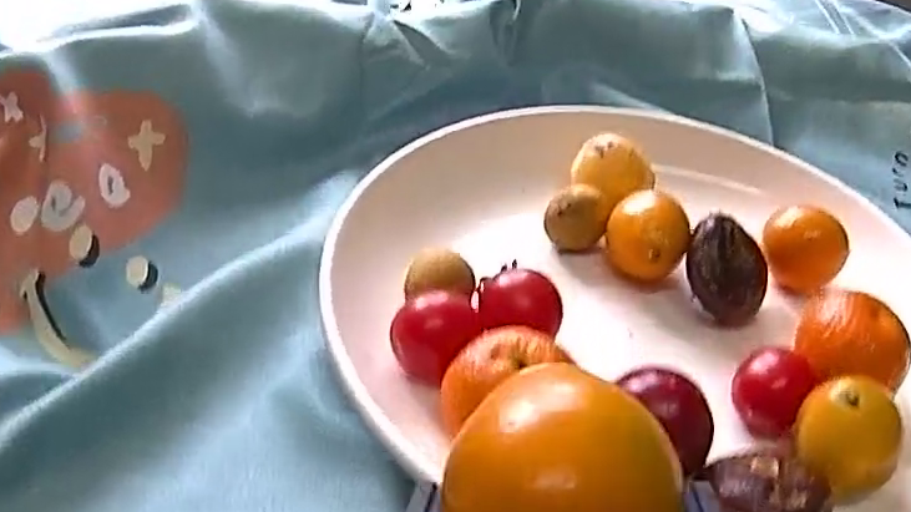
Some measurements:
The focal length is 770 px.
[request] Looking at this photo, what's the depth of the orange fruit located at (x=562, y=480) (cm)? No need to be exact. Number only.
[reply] 10
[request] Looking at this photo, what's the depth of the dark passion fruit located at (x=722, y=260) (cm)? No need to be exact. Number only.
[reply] 29
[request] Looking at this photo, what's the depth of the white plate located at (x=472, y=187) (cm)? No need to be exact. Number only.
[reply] 33
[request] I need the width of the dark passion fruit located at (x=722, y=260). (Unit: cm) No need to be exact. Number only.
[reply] 4
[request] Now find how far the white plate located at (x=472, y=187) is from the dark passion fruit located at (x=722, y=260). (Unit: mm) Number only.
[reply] 112
